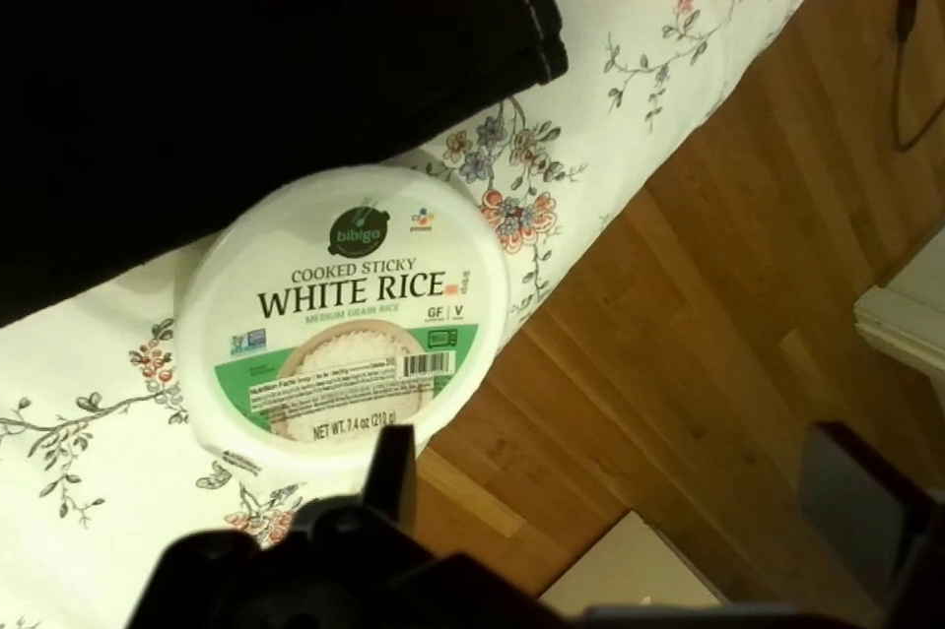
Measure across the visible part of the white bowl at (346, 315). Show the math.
Real size ≈ 13.4 cm
Edge pixels: (179, 368), (507, 269)
Apparent size = sqrt((507 - 179)^2 + (368 - 269)^2) = 343 px
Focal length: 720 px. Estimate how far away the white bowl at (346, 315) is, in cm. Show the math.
Depth = focal length * real size / apparent size = 720 * 13.4 / 343 = 28.1 cm
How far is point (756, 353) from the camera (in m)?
1.63
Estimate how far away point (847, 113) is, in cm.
142.0
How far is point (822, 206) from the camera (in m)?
1.51
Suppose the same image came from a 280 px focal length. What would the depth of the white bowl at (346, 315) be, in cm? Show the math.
Depth = focal length * real size / apparent size = 280 * 13.4 / 343 = 10.9 cm
